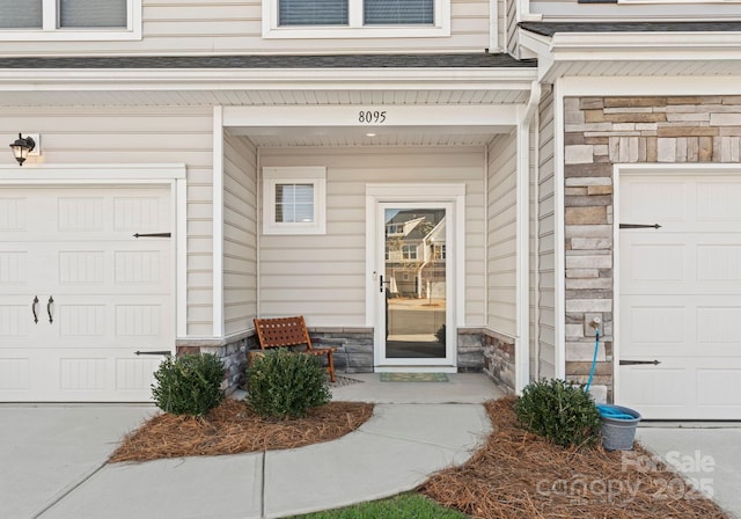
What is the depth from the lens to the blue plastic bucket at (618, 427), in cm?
352.3
